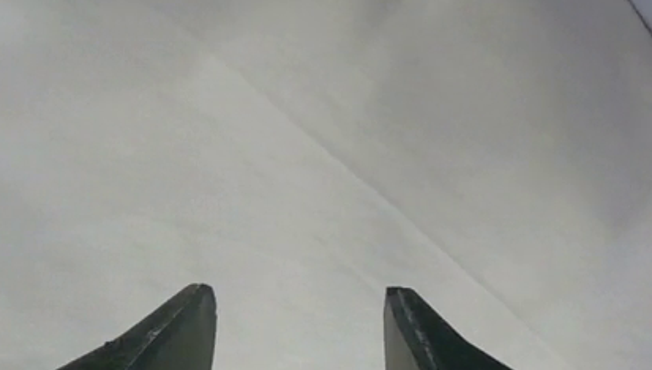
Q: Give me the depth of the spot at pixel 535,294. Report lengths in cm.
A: About 24.6 cm from the camera.
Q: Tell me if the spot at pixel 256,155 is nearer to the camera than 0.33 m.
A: Yes.
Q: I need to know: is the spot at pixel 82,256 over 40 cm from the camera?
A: No.
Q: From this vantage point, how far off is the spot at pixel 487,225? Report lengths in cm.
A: Close to 23.2 cm.
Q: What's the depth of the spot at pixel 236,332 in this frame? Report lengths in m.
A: Looks like 0.231 m.
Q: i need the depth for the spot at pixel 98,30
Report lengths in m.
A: It's about 0.188 m away.
